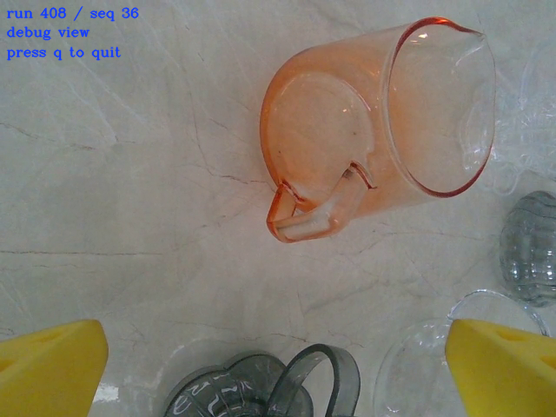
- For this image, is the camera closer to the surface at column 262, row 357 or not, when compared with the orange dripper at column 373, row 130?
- No.
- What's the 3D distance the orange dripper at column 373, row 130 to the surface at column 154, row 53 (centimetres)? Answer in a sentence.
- It's about 11.4 centimeters.
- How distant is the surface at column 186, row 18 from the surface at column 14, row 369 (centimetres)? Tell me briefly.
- About 17.1 centimeters apart.
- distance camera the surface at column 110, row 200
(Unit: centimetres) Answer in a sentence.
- Its depth is about 16.0 centimeters.
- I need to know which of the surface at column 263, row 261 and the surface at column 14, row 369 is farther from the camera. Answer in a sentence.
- The surface at column 263, row 261 lies farther out.
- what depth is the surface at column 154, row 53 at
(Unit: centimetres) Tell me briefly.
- Roughly 16.8 centimeters.
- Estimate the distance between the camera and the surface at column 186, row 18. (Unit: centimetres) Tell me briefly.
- About 17.5 centimeters.
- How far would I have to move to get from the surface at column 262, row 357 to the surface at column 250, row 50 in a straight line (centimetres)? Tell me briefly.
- ~17.3 centimeters
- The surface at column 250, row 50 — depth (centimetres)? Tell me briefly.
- 19.3 centimeters, roughly.
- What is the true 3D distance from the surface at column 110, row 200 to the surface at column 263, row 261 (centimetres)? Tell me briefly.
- Just about 8.9 centimeters.
